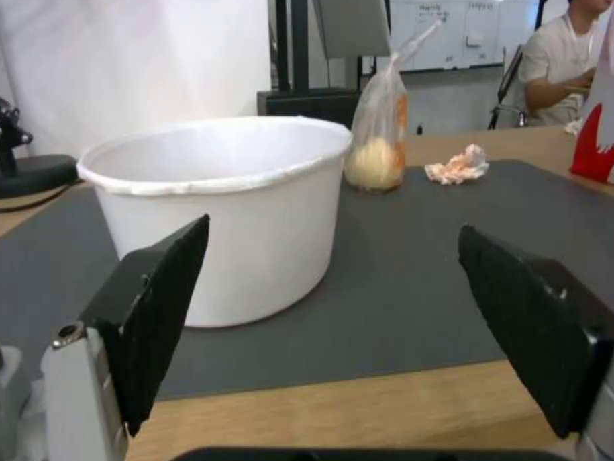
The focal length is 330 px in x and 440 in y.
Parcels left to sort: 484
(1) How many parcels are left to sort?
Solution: 484 parcels
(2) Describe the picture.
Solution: A gripper's two black fingers reach over a table with a dark mat, a large white tub, a clear plastic bag and a crumpled wrapper, with a person sitting in the background.
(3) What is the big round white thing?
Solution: It is a white bowl or tub.
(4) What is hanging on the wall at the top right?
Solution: A whiteboard
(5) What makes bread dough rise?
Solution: Yeast
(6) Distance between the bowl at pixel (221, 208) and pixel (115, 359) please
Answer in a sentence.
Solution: It's about 4.8 inches.
